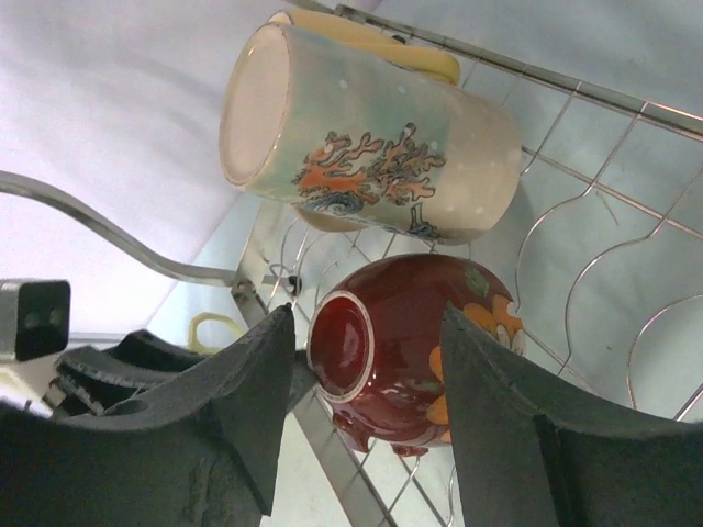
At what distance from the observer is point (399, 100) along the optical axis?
0.703 ft

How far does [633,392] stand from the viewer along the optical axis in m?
0.242

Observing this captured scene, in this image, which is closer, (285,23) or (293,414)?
(285,23)

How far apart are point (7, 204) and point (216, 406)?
0.671 metres

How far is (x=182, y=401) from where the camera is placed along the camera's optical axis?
79mm

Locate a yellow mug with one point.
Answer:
(386,38)

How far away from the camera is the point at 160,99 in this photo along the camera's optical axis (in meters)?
0.522

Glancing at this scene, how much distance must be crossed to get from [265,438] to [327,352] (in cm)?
13.3

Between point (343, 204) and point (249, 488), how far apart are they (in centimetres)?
15.5

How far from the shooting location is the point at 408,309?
221 mm

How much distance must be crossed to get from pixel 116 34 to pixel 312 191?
35.9cm

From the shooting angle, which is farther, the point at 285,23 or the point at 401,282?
the point at 401,282

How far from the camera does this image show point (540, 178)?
0.301 meters

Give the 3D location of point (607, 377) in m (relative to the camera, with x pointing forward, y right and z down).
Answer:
(0.253, 0.141, 0.063)

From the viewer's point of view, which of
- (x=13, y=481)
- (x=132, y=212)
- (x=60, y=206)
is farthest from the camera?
(x=132, y=212)

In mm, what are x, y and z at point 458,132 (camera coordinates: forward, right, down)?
(234, 54, -66)

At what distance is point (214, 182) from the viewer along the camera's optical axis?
0.655 meters

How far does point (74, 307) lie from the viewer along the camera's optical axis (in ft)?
2.775
